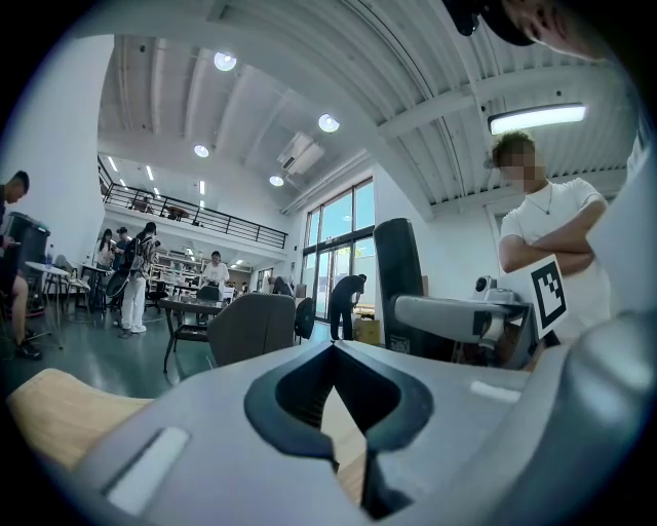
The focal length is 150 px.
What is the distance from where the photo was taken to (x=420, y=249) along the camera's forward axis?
270.0cm

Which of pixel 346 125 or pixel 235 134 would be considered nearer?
pixel 346 125

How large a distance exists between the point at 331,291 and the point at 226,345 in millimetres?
4247

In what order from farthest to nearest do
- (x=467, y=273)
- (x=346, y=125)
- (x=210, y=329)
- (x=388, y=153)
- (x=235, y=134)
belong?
1. (x=235, y=134)
2. (x=467, y=273)
3. (x=388, y=153)
4. (x=346, y=125)
5. (x=210, y=329)

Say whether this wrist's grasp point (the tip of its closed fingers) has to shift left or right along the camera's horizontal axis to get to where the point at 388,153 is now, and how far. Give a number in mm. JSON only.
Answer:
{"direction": "right", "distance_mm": 640}

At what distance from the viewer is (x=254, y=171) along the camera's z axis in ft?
18.51

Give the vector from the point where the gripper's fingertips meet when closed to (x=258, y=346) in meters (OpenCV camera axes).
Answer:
(-0.315, 0.310, 0.482)

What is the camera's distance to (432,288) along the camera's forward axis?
2422mm

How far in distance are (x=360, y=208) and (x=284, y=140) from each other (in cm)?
349.9

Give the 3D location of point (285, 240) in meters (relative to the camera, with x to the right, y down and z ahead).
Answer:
(-1.944, -0.999, 6.800)

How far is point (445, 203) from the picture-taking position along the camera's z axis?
7.775 feet

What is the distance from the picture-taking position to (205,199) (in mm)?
5173

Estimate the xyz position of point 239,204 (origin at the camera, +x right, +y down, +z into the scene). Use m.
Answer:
(-3.600, -2.346, 5.539)

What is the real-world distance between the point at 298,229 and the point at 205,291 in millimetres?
4493

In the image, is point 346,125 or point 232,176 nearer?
point 346,125

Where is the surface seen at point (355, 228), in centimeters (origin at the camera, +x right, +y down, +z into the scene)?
(76.8, -99.8, 438.1)

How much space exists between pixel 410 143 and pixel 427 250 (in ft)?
6.12

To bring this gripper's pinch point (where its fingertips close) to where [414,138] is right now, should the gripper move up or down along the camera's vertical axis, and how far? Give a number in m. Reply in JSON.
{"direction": "up", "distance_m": 1.494}

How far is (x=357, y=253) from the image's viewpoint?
424.1 centimetres

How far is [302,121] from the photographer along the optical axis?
3.48m

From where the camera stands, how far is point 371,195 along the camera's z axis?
4.21m

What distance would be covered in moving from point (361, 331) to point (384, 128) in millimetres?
2971

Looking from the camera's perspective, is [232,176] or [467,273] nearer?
[467,273]

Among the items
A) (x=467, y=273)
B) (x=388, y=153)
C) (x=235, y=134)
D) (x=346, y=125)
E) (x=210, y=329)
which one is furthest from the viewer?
(x=235, y=134)

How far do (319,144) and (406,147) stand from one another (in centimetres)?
358.0

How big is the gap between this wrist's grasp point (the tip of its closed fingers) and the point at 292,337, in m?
0.73

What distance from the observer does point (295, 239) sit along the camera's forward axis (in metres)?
6.24
